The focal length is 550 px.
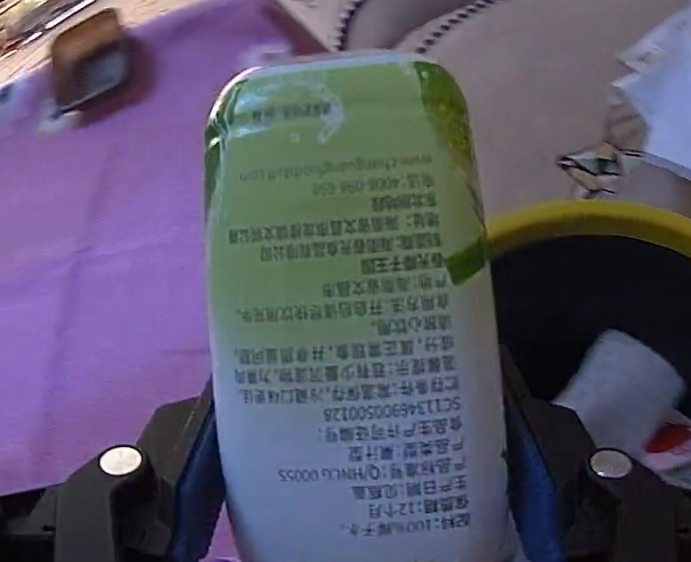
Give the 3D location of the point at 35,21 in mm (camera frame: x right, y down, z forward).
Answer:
(-1461, -1153, 2034)

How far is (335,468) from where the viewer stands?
0.08 metres

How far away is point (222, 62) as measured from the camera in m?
0.35

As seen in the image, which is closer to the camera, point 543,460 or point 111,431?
point 543,460

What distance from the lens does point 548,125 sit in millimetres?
581

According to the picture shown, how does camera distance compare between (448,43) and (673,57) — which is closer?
(673,57)

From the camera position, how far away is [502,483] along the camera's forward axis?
84 mm

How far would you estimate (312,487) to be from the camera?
0.08 metres

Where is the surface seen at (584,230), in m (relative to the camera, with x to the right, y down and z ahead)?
(0.127, -0.025, 0.271)

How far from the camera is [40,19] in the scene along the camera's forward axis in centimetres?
203.6

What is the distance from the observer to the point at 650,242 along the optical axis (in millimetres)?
257

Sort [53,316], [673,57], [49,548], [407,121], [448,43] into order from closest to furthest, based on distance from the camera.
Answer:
[49,548] < [407,121] < [53,316] < [673,57] < [448,43]

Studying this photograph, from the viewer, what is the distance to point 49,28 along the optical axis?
2.02m

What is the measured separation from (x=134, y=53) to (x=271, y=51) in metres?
0.11

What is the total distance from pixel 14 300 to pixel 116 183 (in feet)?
0.31

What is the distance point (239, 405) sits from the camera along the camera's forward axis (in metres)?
0.09

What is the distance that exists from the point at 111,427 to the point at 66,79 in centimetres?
27.3

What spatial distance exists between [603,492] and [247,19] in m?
0.37

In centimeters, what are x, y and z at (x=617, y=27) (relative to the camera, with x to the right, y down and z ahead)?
(37.6, -34.2, 62.8)

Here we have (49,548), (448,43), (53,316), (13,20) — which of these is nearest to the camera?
(49,548)

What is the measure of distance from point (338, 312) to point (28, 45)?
8.505ft

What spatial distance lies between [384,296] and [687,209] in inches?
19.75

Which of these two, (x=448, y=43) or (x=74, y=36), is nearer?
(x=74, y=36)
